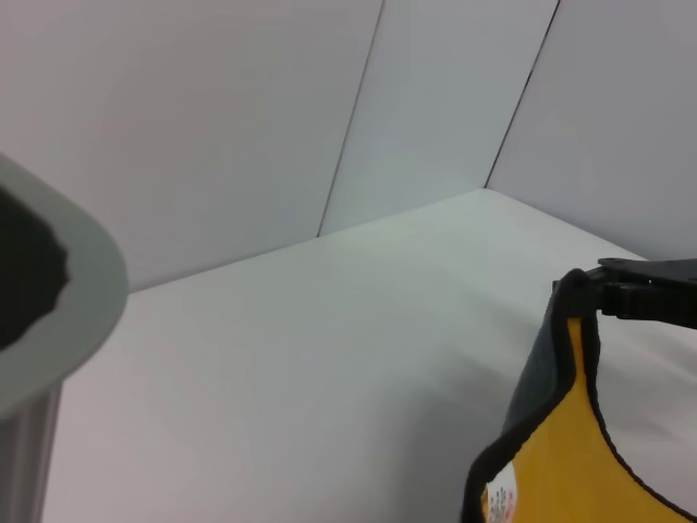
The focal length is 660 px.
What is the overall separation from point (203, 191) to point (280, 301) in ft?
0.341

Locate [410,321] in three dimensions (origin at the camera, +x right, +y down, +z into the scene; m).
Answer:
(0.056, 0.047, 0.536)

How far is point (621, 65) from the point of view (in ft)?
2.530

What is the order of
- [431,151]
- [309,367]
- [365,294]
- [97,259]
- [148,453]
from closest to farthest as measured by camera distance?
[97,259] → [148,453] → [309,367] → [365,294] → [431,151]

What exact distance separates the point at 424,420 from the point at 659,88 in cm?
54.2

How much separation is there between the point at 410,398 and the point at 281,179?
0.204m

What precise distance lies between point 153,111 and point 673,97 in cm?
61.2

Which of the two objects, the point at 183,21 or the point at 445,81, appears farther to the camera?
the point at 445,81

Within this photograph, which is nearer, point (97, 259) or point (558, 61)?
point (97, 259)

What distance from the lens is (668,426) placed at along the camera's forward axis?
1.651ft

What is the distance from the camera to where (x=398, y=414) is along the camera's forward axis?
0.428 metres

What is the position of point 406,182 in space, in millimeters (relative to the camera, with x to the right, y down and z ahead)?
(70, -88, 711)

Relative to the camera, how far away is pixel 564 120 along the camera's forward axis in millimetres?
815

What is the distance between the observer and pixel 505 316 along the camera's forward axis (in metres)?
0.593

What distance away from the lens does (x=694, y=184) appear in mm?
772

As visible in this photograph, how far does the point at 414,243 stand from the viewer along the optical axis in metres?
0.681

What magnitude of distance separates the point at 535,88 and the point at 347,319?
1.515ft

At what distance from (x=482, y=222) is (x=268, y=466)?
50.1 cm

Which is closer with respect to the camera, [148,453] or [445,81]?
[148,453]

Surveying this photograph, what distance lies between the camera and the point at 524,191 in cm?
86.3

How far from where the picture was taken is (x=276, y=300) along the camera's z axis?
20.12 inches

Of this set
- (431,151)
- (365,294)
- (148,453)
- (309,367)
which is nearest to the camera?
(148,453)

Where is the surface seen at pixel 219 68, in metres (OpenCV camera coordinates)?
(-0.077, -0.125, 0.424)
